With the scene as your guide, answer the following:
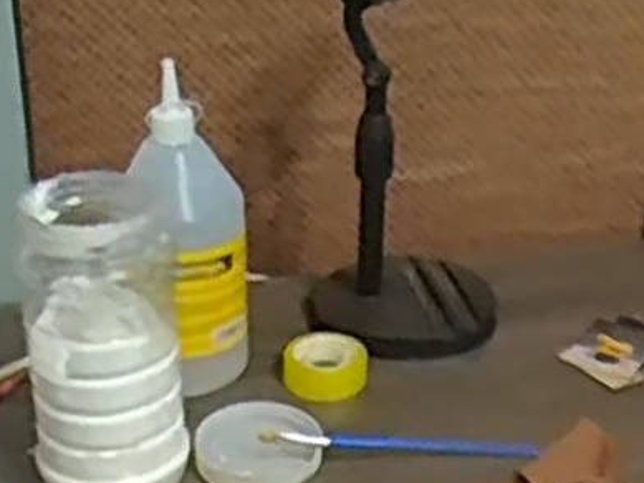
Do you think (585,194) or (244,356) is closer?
(244,356)

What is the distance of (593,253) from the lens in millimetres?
958

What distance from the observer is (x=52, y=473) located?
670 millimetres

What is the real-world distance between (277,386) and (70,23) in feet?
0.924

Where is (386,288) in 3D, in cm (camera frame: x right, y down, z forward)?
(4.3, 3.1, 84.8)

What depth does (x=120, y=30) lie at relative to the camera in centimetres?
87.8

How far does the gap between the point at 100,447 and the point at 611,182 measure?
1.585 ft

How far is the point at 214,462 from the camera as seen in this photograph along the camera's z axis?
70.8 centimetres

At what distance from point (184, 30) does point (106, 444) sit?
33.6 cm

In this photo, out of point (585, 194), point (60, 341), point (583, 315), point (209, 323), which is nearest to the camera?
point (60, 341)

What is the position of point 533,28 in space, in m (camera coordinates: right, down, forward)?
(0.151, -0.151, 0.913)

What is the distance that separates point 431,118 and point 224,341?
10.16 inches

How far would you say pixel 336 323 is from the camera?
2.719ft

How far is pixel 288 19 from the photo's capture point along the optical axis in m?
0.886

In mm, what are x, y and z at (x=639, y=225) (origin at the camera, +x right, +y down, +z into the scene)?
(246, -13, 980)

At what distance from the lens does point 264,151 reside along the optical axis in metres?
0.920

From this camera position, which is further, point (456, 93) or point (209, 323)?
point (456, 93)

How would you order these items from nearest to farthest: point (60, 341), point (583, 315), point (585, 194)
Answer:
point (60, 341), point (583, 315), point (585, 194)

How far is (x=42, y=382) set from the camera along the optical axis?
0.645 m

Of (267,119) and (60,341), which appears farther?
(267,119)

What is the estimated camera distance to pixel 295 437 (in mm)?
709

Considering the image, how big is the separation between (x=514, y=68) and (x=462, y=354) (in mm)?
222

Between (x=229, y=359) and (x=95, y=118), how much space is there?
0.212m
